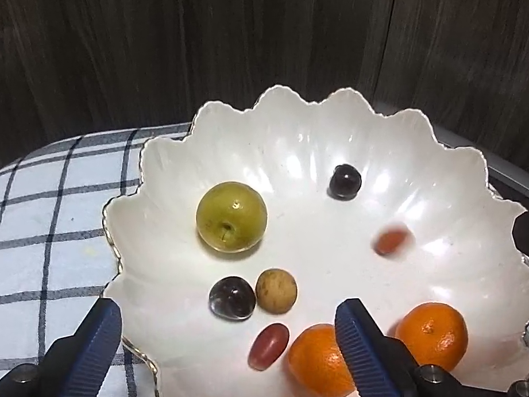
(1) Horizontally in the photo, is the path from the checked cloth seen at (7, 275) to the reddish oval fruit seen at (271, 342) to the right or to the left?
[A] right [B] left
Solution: A
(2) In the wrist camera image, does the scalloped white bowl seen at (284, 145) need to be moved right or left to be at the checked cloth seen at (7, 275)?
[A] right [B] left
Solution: B
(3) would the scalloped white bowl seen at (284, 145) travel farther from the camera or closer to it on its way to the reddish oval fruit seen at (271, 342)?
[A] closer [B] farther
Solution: A
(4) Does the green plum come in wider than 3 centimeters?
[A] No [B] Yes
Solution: B
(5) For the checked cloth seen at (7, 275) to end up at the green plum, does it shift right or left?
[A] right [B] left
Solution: A
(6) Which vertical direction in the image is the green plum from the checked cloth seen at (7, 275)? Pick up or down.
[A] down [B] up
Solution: B
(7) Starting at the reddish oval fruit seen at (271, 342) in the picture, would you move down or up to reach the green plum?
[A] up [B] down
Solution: A
